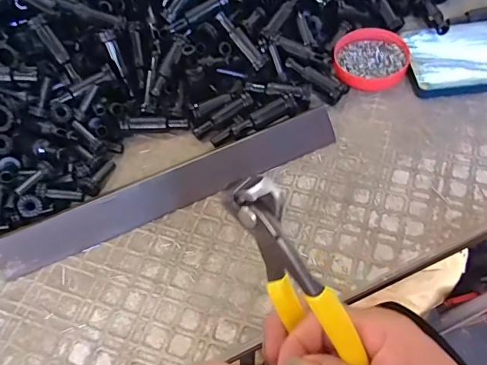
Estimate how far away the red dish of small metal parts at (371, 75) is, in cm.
45.1
